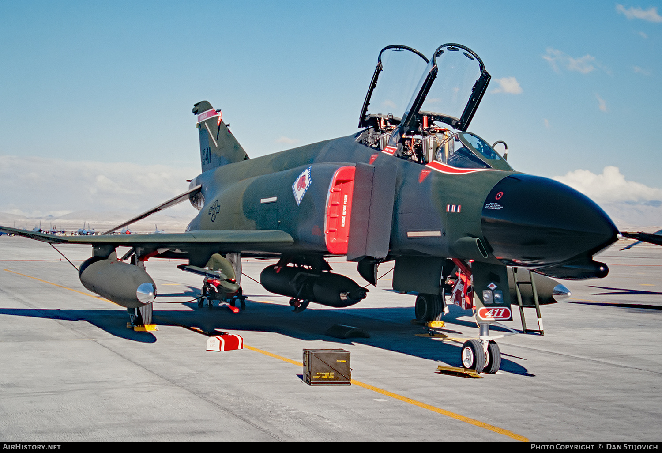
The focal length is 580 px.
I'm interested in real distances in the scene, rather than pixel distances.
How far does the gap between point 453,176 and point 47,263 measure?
31887 mm

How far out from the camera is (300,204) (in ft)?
34.7

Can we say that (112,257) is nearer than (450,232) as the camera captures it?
No

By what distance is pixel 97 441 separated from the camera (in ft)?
16.0

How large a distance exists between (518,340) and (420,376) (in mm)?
4481

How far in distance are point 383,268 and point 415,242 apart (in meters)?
29.6

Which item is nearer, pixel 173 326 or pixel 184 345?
pixel 184 345

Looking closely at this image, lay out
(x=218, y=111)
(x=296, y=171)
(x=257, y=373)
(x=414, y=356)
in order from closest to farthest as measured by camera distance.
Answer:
(x=257, y=373) → (x=414, y=356) → (x=296, y=171) → (x=218, y=111)

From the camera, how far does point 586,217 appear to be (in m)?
6.88

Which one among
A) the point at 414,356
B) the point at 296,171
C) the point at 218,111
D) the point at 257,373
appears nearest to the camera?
the point at 257,373

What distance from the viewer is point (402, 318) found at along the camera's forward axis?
1495 centimetres

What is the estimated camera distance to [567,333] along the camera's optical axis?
12.6 metres

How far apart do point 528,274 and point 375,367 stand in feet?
17.7

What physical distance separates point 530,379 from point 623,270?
3312 centimetres

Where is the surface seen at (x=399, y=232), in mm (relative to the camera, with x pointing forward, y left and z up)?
(9234, -1084, -102)

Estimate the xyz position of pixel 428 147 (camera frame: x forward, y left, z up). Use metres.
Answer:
(9.10, -1.53, 1.24)

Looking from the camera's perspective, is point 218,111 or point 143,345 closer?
point 143,345

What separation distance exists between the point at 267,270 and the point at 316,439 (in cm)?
862

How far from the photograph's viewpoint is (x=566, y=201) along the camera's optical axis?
23.3ft

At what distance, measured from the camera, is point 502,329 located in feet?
45.1

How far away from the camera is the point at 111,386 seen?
22.9 feet

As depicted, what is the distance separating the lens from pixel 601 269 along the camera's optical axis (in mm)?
7902

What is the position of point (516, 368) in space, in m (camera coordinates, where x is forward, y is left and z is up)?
(8.72, -2.78, -2.14)
